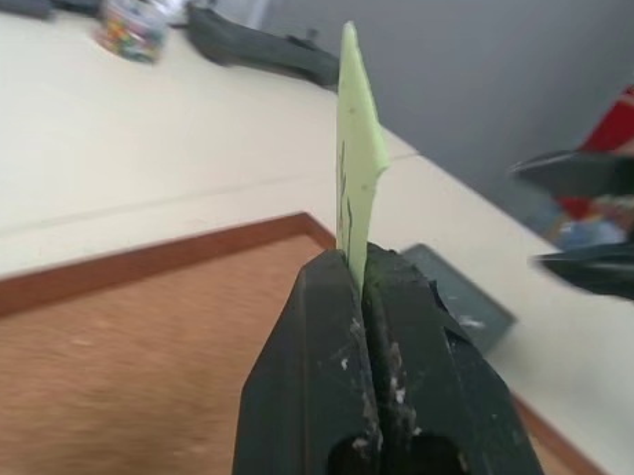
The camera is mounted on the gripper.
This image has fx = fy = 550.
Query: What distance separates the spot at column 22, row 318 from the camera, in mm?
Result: 197 millimeters
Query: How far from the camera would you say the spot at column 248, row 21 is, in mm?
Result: 782 millimeters
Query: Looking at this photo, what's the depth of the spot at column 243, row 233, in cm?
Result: 31.4 centimeters
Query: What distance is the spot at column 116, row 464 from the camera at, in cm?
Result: 17.0 centimeters
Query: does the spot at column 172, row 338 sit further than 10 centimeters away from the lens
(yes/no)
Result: Yes
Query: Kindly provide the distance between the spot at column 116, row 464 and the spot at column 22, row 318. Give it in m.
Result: 0.067 meters
